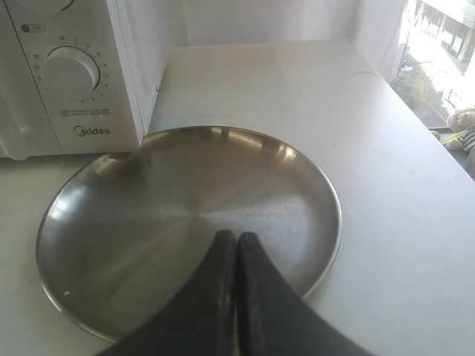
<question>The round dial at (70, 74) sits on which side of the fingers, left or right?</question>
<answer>left</answer>
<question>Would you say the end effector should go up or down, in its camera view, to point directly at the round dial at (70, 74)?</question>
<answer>up</answer>
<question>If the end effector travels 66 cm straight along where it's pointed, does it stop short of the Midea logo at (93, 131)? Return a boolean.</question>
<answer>False</answer>
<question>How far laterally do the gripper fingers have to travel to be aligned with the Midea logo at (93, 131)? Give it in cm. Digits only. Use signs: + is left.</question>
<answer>14.9</answer>
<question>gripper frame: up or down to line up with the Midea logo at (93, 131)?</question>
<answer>down</answer>
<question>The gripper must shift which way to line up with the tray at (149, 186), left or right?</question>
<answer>left</answer>
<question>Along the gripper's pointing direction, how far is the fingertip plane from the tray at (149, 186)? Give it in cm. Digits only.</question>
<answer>24.7</answer>
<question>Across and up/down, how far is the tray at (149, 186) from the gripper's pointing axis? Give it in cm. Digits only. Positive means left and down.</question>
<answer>(8.7, 8.4)</answer>
